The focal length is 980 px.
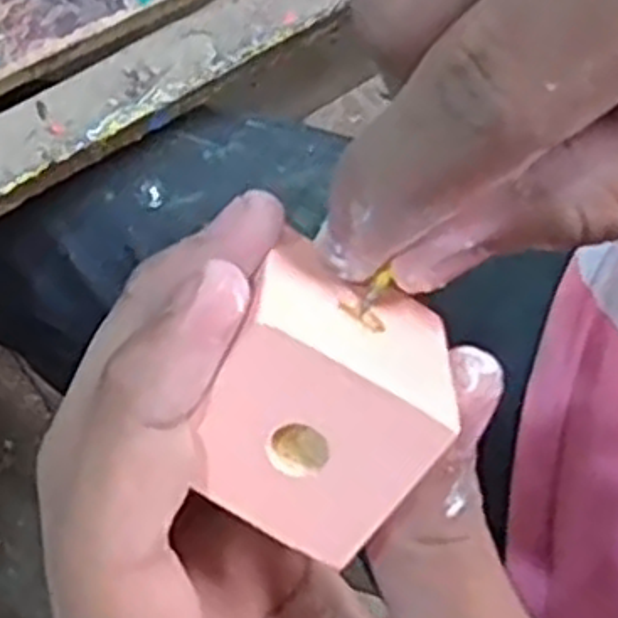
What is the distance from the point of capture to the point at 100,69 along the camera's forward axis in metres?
0.39

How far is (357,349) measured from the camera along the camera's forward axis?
0.14 metres

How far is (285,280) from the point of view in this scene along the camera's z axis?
0.14 m

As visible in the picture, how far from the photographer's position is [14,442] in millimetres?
946

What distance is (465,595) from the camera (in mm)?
159

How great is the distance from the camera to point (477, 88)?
0.12 meters

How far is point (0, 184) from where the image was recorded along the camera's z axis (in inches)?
14.80

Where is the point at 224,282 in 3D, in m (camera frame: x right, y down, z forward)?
(-0.012, -0.004, 0.134)

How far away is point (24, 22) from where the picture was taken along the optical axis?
1.208 feet

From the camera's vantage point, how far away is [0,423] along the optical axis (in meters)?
0.94
